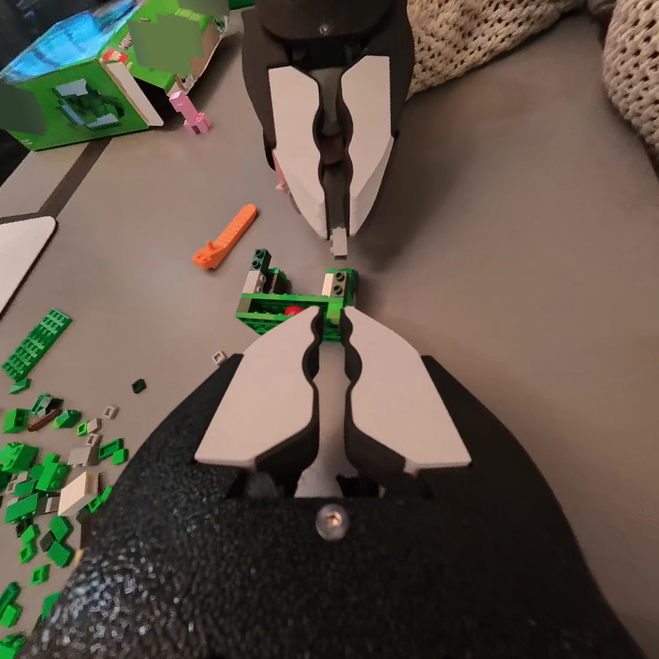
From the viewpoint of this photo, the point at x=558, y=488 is 121 millimeters away.
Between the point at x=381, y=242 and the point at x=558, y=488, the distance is 167 millimeters.
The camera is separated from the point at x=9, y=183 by 425 millimeters.
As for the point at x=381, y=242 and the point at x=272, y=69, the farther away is the point at x=381, y=242.
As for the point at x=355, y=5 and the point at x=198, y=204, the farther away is the point at x=198, y=204.
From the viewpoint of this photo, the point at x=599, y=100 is 203 millimeters away.
